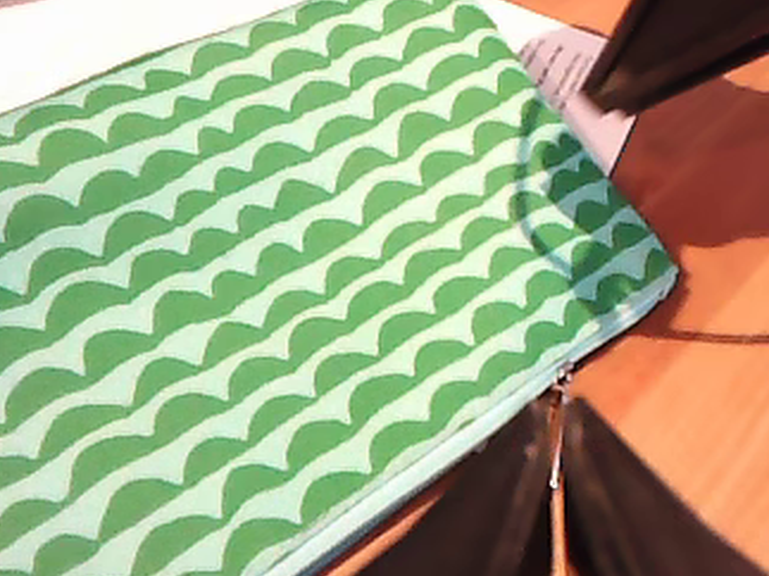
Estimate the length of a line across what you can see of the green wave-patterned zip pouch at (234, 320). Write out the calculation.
Physical size ≈ 14.5 cm
Edge pixels: (61, 91), (385, 518)
Size in pixels = √((385 - 61)² + (518 - 91)²) = 536 px
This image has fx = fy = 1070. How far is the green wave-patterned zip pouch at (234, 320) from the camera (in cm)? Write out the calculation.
Distance from the camera = focal length × physical size / size in pixels = 1070 × 14.5 / 536 = 28.9 cm
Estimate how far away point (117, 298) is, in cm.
28.2
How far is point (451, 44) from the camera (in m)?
0.36
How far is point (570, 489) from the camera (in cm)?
11.1
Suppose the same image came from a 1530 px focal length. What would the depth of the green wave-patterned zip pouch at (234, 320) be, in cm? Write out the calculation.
Distance from the camera = focal length × physical size / size in pixels = 1530 × 14.5 / 536 = 41.4 cm
